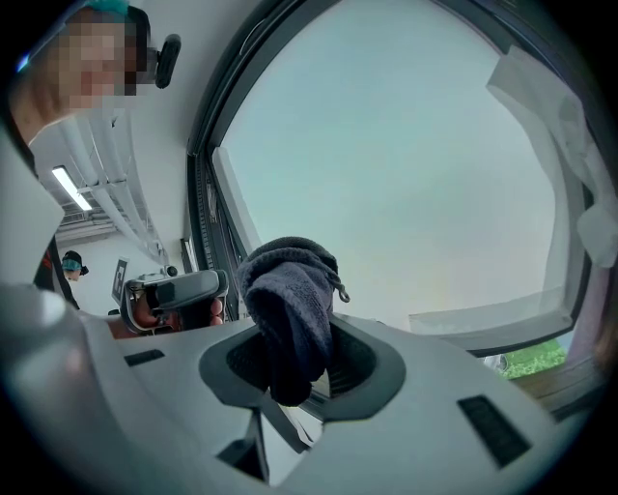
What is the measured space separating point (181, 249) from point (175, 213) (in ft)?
4.774

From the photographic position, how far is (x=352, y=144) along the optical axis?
207 millimetres

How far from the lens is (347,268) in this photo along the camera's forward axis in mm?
288

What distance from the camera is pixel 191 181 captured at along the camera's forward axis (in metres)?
0.428

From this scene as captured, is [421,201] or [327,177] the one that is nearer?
[421,201]

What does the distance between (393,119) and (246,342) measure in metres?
0.294

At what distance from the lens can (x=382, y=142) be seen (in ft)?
0.587

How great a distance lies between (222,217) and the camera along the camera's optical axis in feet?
1.579

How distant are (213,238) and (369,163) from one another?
478 millimetres

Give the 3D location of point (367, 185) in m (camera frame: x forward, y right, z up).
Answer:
(0.216, 0.095, 0.094)

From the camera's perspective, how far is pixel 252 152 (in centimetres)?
36.3

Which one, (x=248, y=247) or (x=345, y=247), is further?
(x=248, y=247)

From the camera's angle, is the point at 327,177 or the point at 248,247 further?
the point at 248,247

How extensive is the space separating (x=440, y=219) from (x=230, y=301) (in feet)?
1.810

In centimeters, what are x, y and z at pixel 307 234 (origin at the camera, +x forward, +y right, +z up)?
(33.0, -0.1, 2.0)

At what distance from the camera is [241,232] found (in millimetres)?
496

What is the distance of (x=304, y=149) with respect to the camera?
0.265 m

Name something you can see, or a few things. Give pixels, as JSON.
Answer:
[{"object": "cloth", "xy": [289, 302]}]
